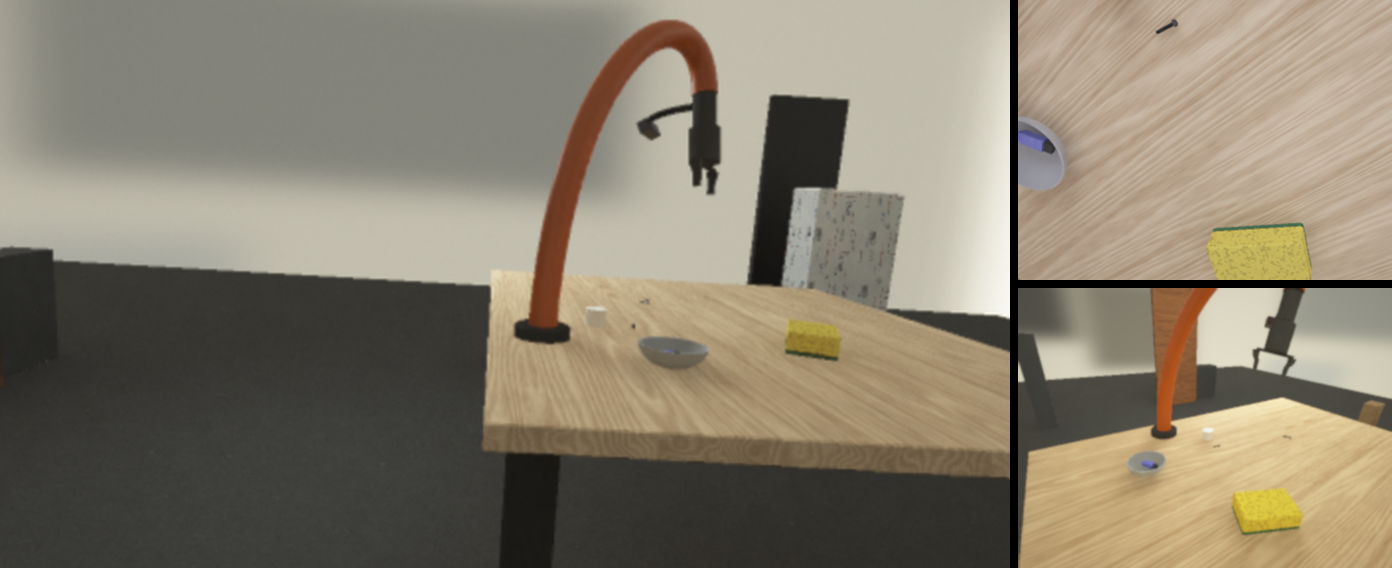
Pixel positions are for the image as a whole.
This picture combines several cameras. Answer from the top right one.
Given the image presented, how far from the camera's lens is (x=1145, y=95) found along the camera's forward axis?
1.302ft

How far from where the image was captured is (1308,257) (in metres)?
0.43

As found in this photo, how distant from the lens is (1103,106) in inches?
16.47

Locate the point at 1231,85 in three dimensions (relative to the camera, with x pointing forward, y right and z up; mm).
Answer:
(365, 27, 54)

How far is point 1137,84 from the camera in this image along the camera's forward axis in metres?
0.39

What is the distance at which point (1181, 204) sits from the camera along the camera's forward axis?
0.45 meters

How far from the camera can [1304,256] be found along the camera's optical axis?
395 millimetres

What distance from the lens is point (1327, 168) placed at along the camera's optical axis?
37.7 cm

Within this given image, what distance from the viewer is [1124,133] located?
42.7 centimetres

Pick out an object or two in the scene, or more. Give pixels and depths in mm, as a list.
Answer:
- plug [1035, 141]: 445 mm
- sponge [1260, 257]: 410 mm
- bolt [1168, 27]: 351 mm
- bowl [1024, 157]: 476 mm

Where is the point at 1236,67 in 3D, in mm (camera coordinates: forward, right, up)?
(355, 31, 70)
